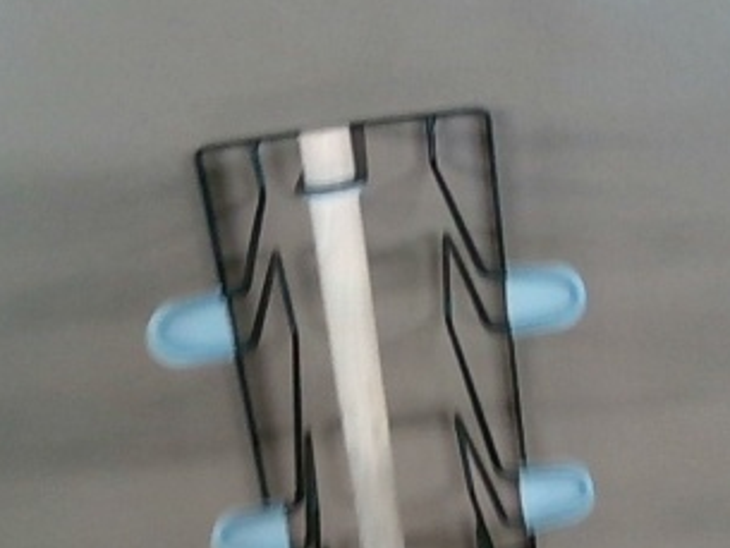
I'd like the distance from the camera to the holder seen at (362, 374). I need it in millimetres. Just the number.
265
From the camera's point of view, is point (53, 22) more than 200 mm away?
Yes
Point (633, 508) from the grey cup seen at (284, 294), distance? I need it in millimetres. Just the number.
Not visible
